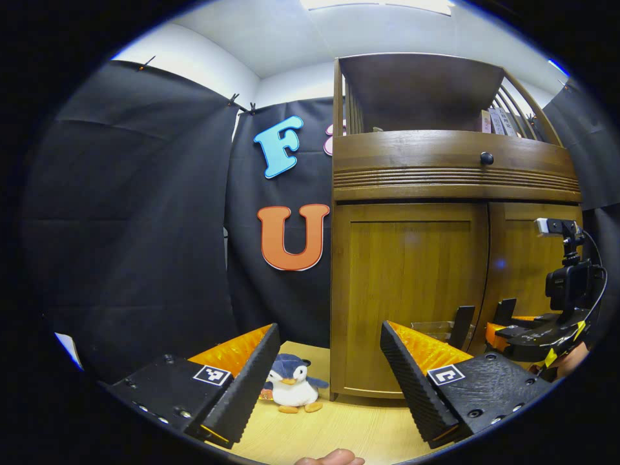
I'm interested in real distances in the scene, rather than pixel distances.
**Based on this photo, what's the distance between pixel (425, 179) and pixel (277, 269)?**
Around 70.2 cm

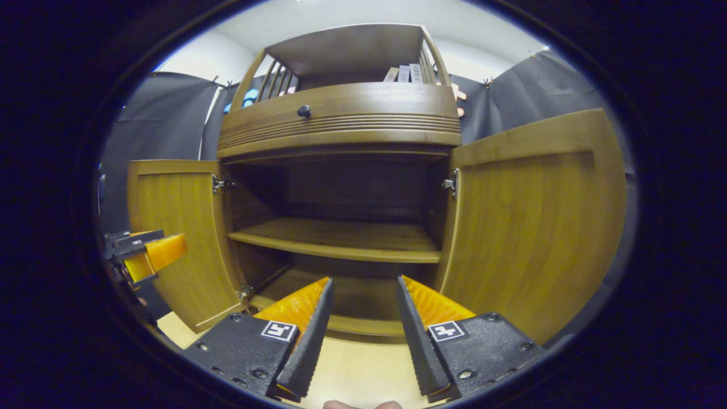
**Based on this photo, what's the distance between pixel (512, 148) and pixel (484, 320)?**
Around 17.1 cm

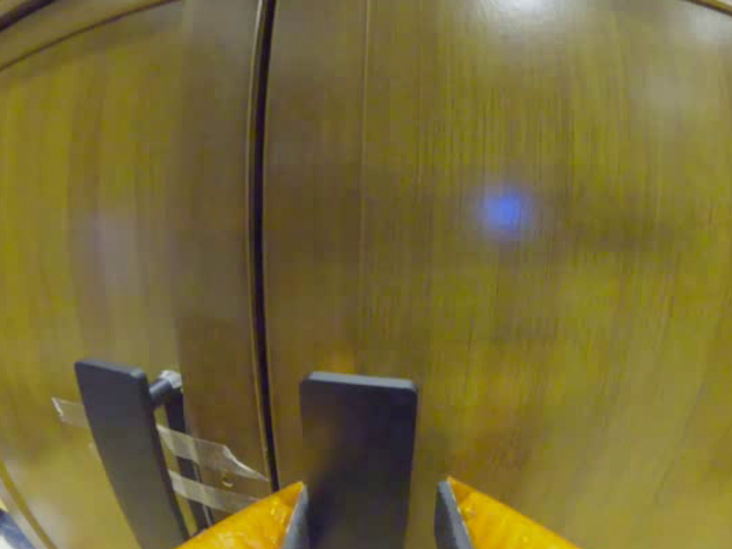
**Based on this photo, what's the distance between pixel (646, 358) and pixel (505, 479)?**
Around 7.1 cm

